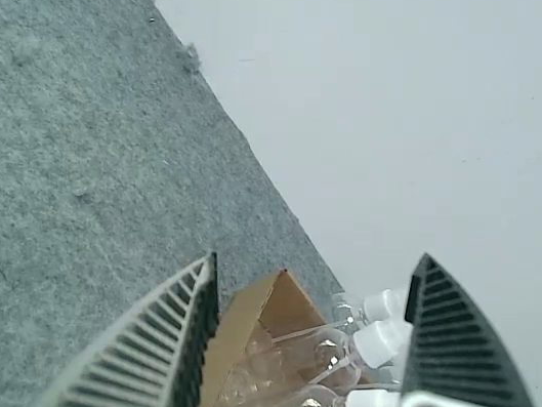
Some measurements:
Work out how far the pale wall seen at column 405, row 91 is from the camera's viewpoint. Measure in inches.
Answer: 16.9 in
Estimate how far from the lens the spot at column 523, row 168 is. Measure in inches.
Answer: 16.2 in
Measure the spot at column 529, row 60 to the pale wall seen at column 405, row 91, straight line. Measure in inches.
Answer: 3.9 in
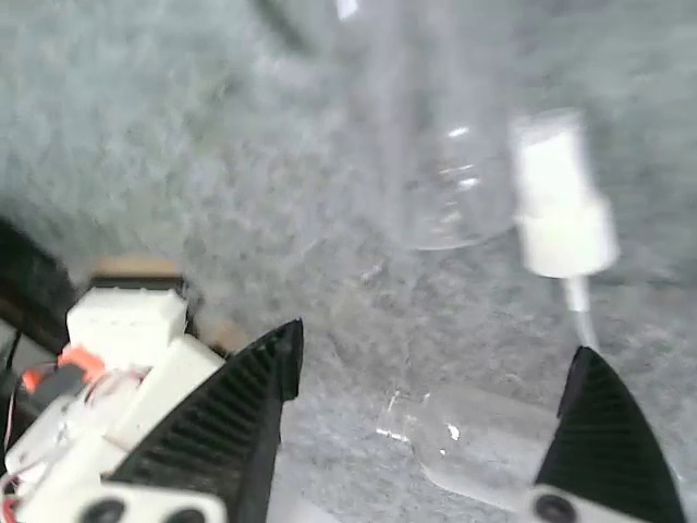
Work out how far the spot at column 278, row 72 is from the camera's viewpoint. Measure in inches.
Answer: 5.6 in
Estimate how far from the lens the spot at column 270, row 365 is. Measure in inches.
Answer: 4.5 in
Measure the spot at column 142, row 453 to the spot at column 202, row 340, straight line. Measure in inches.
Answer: 5.8 in
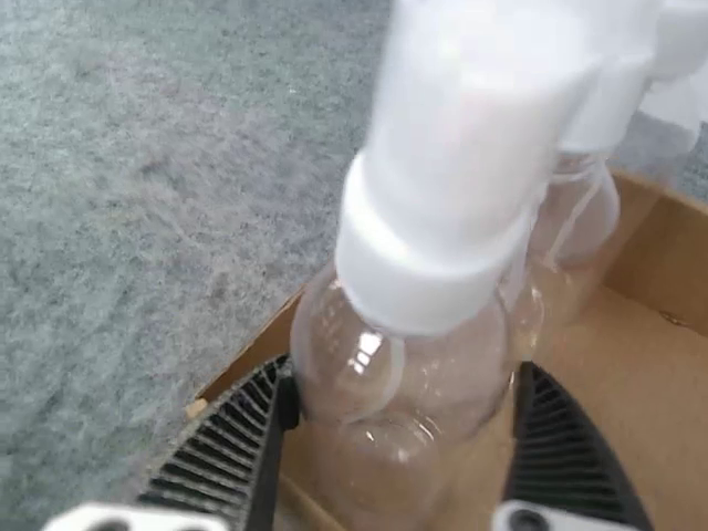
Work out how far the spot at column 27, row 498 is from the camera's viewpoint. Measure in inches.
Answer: 7.2 in
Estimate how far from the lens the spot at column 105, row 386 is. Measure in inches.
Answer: 8.3 in
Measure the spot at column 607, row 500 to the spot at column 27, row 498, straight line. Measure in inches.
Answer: 7.8 in
